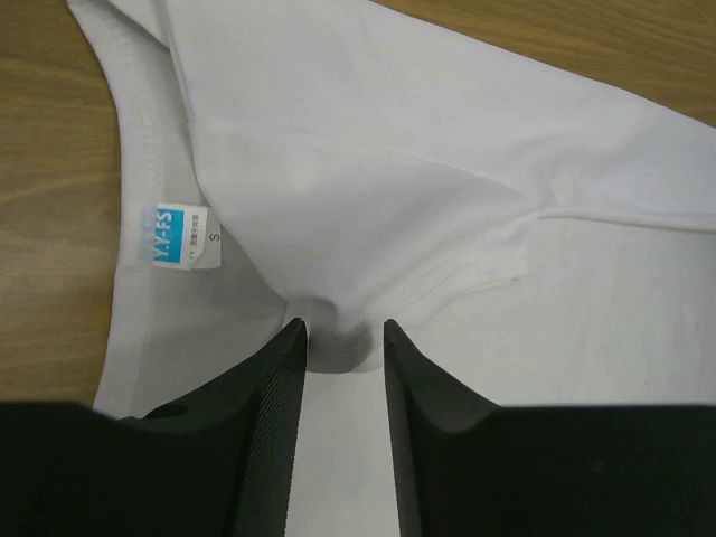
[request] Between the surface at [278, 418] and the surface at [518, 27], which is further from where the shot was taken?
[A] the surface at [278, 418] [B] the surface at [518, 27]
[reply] [B] the surface at [518, 27]
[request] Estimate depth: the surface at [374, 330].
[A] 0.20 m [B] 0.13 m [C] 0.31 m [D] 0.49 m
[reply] [A] 0.20 m
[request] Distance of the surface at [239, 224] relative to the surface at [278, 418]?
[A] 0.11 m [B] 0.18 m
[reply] [A] 0.11 m
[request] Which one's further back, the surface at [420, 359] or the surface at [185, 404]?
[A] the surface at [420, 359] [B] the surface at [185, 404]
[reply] [A] the surface at [420, 359]
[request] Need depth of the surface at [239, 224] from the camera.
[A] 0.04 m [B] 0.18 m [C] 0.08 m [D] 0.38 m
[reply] [B] 0.18 m
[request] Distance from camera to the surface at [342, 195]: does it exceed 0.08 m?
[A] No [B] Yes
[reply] [B] Yes
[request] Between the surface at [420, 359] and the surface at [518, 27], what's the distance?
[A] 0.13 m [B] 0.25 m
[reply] [B] 0.25 m
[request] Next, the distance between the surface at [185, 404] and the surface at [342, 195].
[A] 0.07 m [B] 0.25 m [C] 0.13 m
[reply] [C] 0.13 m
